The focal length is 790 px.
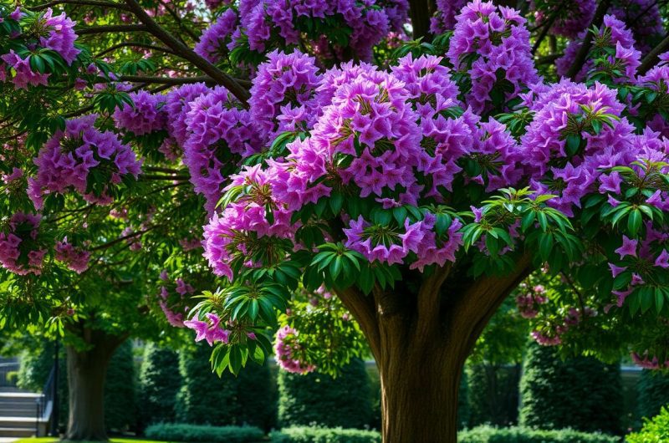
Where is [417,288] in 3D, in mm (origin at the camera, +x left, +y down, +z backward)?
(-676, 547, -6430)

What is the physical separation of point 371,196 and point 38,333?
19753 mm

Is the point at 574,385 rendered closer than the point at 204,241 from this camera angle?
No

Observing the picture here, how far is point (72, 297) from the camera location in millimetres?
8430

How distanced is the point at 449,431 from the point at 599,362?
13343 millimetres

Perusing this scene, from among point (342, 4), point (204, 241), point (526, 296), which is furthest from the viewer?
point (526, 296)

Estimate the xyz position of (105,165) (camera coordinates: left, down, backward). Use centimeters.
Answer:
(156, -38, -539)

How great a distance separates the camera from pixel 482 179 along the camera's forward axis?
4363mm

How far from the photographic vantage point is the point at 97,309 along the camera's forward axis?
17.8 m

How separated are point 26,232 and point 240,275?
3.14 meters

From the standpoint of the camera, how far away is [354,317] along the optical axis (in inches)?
274

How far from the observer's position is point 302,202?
3965 mm

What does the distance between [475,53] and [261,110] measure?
149 centimetres

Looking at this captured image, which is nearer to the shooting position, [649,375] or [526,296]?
[526,296]

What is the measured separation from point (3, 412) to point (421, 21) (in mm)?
20357

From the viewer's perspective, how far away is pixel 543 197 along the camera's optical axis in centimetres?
382

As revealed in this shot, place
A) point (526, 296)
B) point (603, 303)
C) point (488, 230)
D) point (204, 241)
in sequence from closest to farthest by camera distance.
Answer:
point (488, 230)
point (204, 241)
point (603, 303)
point (526, 296)

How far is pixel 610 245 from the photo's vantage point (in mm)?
4047

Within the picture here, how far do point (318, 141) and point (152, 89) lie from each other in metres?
3.52

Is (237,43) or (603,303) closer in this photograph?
(237,43)

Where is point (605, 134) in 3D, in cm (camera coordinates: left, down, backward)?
(-144, -46, -420)

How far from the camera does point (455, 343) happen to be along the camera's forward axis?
648cm

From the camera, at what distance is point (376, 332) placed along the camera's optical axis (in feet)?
22.2
